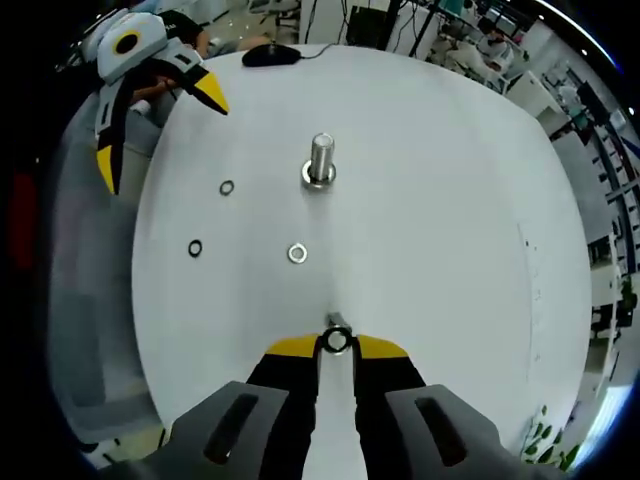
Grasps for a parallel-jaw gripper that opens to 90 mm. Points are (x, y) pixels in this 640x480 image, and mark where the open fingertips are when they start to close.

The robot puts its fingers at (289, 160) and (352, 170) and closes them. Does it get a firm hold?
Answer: Yes

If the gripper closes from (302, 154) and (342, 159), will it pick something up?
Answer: Yes

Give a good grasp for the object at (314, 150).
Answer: [[299, 161], [343, 166]]

